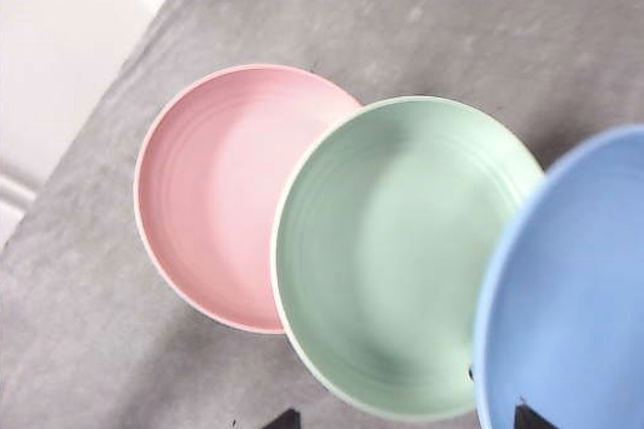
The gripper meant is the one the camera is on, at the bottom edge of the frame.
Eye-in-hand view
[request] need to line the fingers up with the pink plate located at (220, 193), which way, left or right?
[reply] left
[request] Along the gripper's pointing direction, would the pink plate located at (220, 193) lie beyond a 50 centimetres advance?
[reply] No
